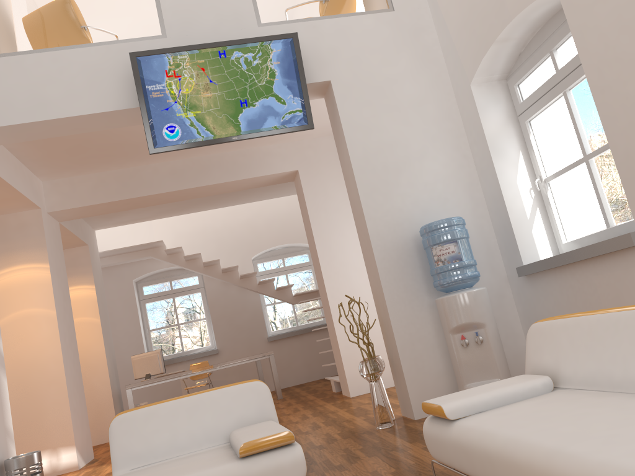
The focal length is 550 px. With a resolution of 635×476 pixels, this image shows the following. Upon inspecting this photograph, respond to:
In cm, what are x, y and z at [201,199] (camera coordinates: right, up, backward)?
(-190, 63, -900)

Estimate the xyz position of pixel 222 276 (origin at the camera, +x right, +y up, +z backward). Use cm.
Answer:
(-174, -70, -1010)

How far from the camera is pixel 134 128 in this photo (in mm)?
5888

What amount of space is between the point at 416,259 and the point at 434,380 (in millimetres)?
1011

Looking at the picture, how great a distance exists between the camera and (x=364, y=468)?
329 cm

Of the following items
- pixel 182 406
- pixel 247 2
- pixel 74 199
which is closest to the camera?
pixel 182 406

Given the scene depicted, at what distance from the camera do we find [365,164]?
480 cm

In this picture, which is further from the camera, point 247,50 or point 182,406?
point 247,50

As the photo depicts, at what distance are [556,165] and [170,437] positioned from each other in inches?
148

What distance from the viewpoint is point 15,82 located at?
448 cm

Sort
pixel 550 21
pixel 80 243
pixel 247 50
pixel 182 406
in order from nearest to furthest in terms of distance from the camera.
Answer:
pixel 182 406 → pixel 550 21 → pixel 247 50 → pixel 80 243

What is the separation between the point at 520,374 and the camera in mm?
4619

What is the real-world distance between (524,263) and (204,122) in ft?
9.42

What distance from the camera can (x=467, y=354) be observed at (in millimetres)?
4209

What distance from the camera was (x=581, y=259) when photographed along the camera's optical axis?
367cm

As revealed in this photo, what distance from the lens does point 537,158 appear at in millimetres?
4594

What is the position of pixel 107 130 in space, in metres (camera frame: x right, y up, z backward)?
(-2.21, 1.13, -5.79)

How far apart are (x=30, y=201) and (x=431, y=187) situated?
14.6 feet

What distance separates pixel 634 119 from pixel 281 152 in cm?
479

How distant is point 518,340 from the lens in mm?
4676

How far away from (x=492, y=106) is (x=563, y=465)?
3768 millimetres

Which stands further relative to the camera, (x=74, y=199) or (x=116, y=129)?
(x=74, y=199)
